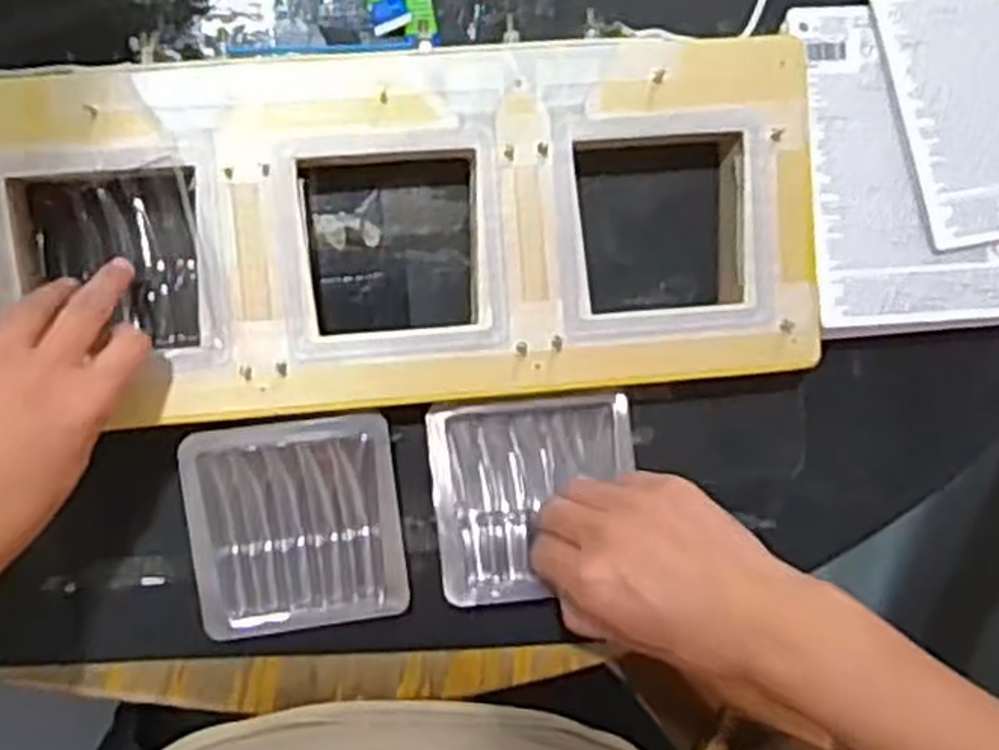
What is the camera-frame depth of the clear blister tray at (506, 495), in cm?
51.9
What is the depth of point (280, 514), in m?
0.502
